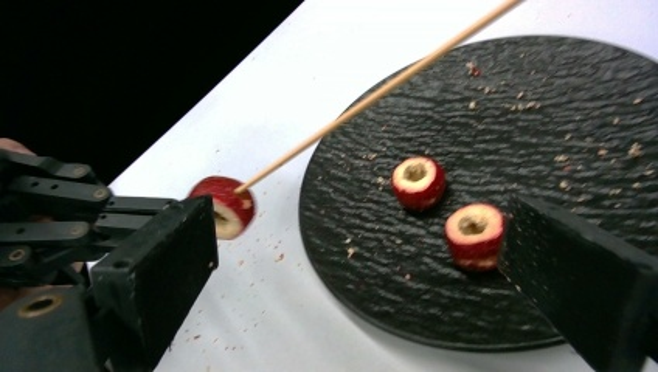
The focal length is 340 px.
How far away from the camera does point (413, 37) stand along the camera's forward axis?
325 mm

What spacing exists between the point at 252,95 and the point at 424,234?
1.039 feet

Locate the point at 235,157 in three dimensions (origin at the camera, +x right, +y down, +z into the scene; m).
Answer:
(-0.098, -0.030, 0.356)

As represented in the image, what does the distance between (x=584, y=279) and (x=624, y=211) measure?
0.345 feet

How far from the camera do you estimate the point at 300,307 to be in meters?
0.21

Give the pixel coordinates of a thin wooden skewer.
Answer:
(374, 96)

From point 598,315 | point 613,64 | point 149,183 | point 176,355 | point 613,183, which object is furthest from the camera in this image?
point 149,183

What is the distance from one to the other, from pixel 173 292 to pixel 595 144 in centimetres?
19.7

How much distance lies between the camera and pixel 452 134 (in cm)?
21.9

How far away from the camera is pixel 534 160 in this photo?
0.593 ft

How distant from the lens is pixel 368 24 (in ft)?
1.27

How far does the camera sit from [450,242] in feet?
0.52

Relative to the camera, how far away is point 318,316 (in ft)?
0.65

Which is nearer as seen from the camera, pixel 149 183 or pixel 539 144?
pixel 539 144

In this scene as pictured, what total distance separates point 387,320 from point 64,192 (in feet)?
0.54

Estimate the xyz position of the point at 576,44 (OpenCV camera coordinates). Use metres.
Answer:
(0.147, -0.084, 0.198)

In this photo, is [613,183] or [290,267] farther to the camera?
[290,267]

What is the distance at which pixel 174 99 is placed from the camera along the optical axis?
2.274 ft
